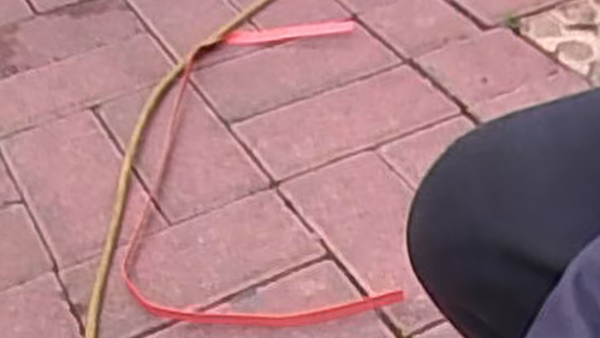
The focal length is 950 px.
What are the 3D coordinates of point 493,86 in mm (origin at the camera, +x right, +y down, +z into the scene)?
(183, -78, 915)

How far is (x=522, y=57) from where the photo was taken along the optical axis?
94.8 centimetres

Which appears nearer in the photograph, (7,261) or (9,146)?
(7,261)

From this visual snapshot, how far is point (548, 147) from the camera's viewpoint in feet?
1.44

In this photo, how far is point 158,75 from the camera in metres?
0.94

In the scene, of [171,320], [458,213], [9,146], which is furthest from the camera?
[9,146]

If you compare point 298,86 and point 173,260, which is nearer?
point 173,260

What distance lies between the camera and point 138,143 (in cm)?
84.4

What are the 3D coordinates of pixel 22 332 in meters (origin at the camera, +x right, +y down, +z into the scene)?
(-0.207, 0.122, 0.693)

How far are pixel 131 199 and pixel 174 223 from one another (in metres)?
0.05

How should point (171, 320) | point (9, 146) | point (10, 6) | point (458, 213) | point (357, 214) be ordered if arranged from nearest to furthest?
point (458, 213)
point (171, 320)
point (357, 214)
point (9, 146)
point (10, 6)

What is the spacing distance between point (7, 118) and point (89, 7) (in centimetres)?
20.0

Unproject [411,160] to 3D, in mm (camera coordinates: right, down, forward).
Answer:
(97, -7, 832)

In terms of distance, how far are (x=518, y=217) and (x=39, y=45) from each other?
0.68 meters

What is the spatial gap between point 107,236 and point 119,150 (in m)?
0.12

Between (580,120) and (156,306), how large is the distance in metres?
0.37

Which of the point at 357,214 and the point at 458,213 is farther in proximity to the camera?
the point at 357,214

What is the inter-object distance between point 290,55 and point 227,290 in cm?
31.7

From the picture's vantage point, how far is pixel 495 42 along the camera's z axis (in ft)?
3.18

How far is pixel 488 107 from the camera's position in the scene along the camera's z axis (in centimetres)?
88.3

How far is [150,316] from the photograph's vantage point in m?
0.70

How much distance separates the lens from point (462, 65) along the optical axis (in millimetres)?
933

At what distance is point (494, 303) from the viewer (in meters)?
0.44
